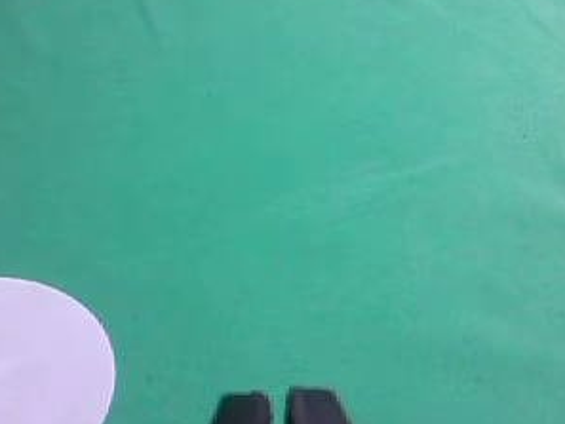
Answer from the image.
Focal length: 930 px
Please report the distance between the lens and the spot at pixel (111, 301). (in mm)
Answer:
Roughly 396 mm from the viewpoint.
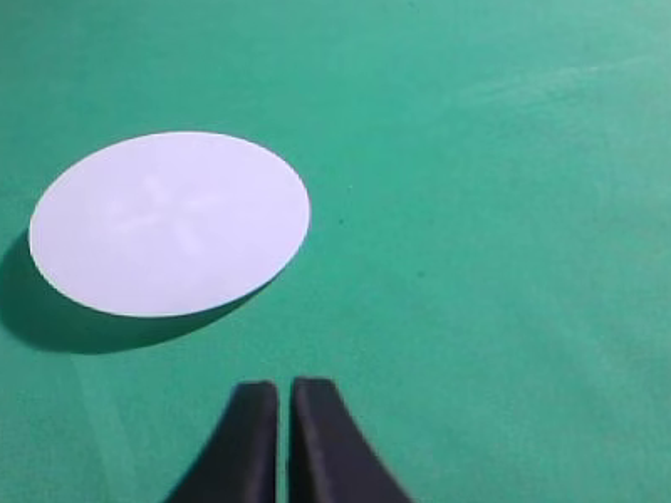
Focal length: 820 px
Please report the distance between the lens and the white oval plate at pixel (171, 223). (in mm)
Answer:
Roughly 344 mm from the viewpoint.
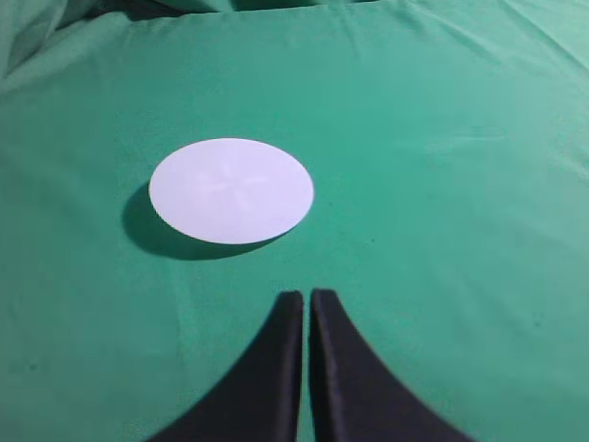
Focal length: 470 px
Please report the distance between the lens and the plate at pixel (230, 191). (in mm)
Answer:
Roughly 345 mm from the viewpoint.
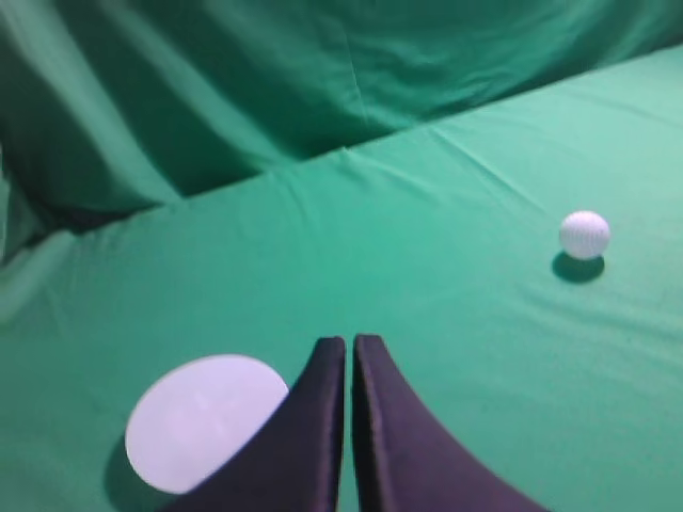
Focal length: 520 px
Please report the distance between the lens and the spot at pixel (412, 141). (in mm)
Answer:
Roughly 747 mm from the viewpoint.
